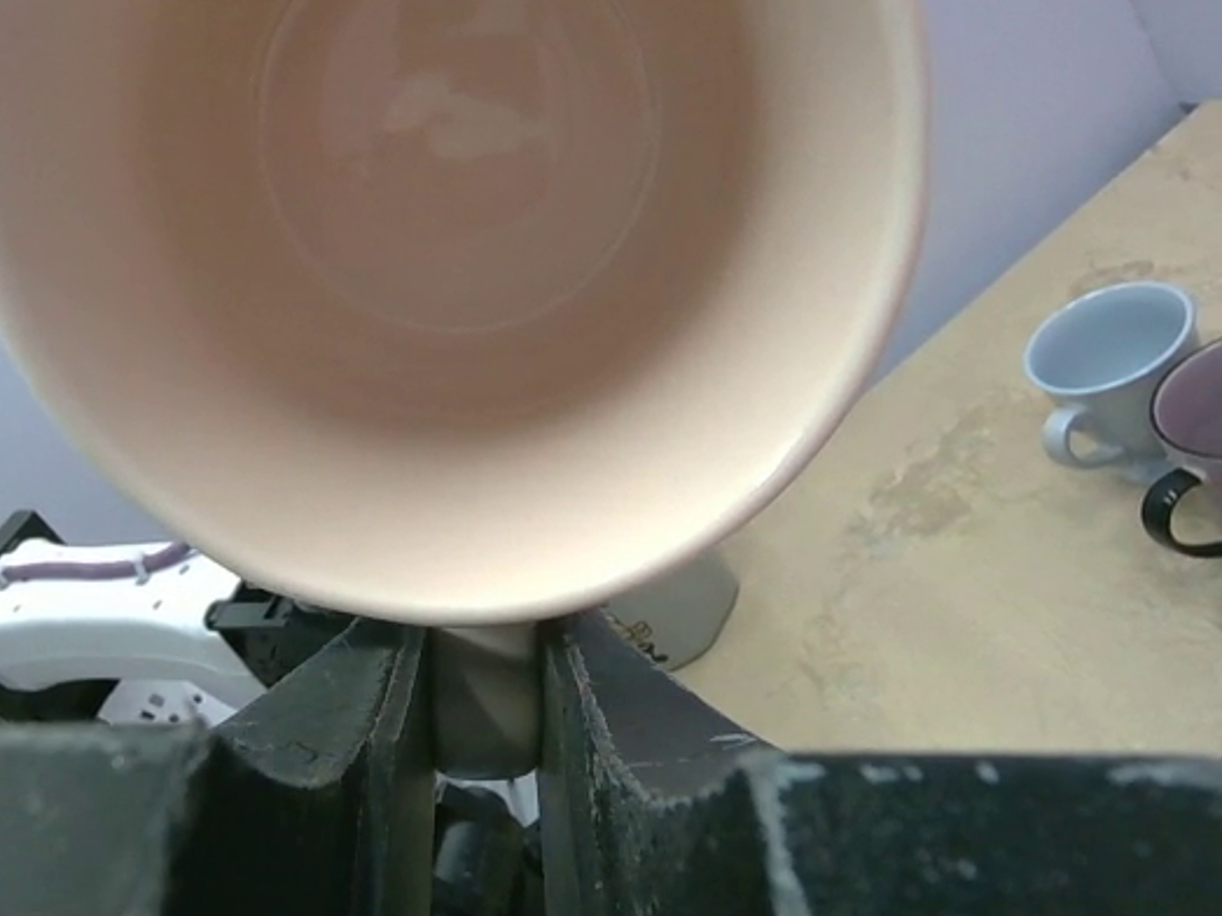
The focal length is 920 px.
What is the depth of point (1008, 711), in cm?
50.6
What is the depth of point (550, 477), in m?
0.11
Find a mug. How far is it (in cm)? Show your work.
Pixel: (1099, 356)
Opposite edges: (1082, 467), (1126, 283)
Span in pixels = √((1126 - 1082)² + (467 - 283)²) = 189 px
True span ≈ 11.0 cm
Distance from the camera = focal length · true span / span in pixels = 920 · 11.0 / 189 = 53.5 cm
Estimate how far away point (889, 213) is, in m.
0.09
